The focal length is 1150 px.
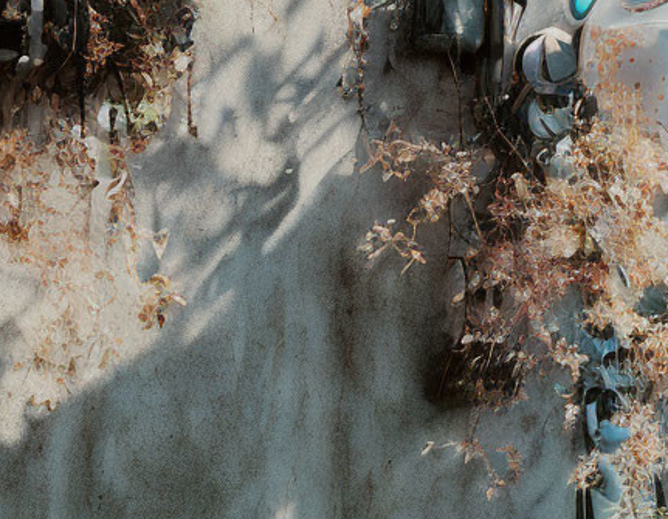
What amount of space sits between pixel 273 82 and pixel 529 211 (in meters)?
1.07

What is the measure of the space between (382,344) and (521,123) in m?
1.08

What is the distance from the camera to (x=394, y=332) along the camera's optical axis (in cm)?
465

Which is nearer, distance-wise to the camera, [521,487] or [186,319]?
[186,319]

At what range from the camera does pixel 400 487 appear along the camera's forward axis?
4.66m

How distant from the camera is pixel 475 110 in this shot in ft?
15.8

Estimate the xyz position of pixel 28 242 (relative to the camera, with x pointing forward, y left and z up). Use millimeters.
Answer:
(3684, 995, 55)

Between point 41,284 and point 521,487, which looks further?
point 521,487

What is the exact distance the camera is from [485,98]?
4.80 m

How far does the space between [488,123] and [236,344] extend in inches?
58.0

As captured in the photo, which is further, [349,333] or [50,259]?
[349,333]

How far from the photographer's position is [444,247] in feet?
15.8

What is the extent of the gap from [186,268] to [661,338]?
5.72 feet

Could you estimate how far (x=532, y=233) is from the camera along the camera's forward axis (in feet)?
14.3

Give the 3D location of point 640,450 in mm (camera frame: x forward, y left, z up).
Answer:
(4380, -1135, -707)

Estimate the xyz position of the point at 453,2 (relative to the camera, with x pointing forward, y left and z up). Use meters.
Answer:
(4.54, -0.47, 1.01)

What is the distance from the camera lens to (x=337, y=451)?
448cm

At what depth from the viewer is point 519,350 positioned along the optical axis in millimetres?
4899

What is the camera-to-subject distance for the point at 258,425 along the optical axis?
4.27 m

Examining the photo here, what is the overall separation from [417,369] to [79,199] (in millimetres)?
1646

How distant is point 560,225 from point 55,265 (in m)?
1.84
